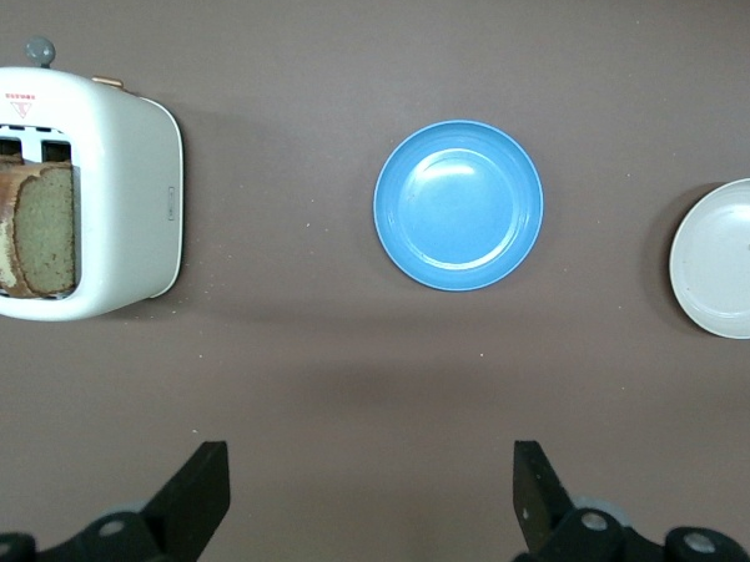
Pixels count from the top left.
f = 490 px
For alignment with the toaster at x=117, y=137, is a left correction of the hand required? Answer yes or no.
yes
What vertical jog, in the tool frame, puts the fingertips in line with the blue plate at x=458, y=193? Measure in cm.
11.5 up
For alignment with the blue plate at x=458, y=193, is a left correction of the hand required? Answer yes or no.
no
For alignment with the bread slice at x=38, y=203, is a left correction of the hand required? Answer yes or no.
yes
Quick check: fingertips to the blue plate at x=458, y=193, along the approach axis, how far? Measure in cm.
42.8
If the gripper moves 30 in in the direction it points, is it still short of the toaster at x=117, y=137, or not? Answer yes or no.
no
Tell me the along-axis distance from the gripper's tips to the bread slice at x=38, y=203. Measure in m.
0.221
